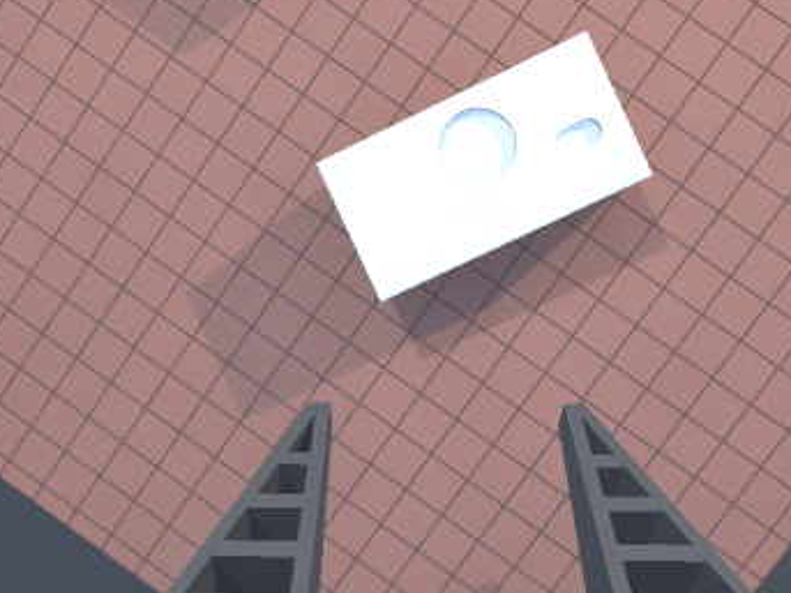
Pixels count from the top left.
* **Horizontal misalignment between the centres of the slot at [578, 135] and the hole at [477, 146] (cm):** 3
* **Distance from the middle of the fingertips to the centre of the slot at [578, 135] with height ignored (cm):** 8
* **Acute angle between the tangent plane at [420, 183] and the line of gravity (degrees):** 90
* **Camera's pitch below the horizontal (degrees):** 85
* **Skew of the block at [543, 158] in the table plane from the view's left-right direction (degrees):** 25
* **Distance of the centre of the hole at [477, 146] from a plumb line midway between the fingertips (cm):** 7
